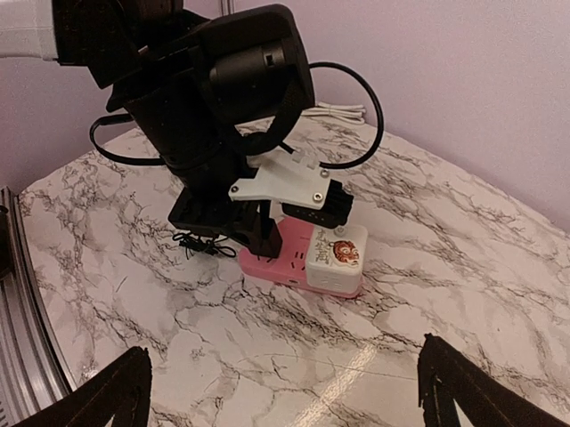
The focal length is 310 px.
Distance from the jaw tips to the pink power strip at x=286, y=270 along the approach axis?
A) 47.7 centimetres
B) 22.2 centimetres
B
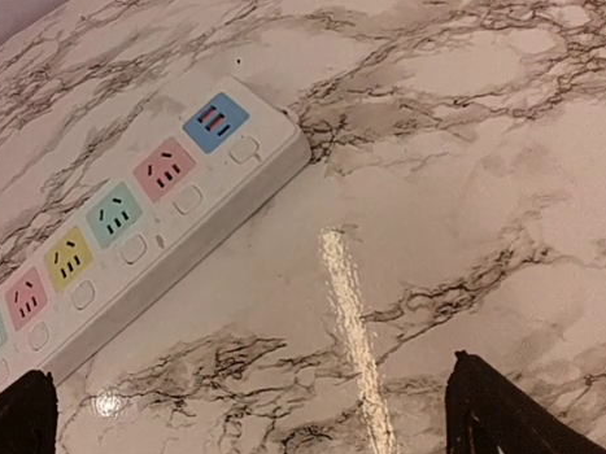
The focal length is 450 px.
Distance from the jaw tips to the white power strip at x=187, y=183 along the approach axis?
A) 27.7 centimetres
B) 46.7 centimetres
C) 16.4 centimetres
C
